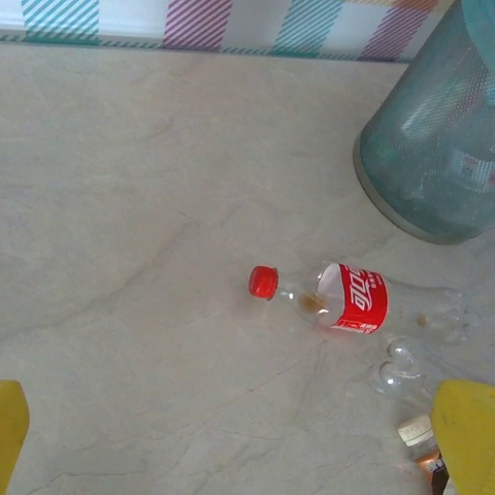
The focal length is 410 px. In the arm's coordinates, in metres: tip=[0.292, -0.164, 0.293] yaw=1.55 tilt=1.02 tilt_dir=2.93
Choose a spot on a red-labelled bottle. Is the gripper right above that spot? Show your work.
Red-labelled bottle: pixel (338, 296)
Spot straight below the gripper: (124, 463)
Gap right in the picture ≈ 0.177 m
Gap up in the picture ≈ 0.140 m
Picture right, in the arm's axes = (cos(yaw), sin(yaw)) = (cos(1.55), sin(1.55)) = (0.021, 1.000)
Picture up, in the arm's axes = (-sin(yaw), cos(yaw)) = (-1.000, 0.021)
Move = gap right · picture right + gap up · picture up = 0.177 · (0.021, 1.000) + 0.140 · (-1.000, 0.021) = (-0.136, 0.180) m
Goal = tip + move = (0.292, -0.164) + (-0.136, 0.180) = (0.156, 0.016) m
Distance to move = √((-0.136)² + 0.180²) = 0.226 m
Lined up (within 0.02 m)? 0.226 ≥ 0.02, so no
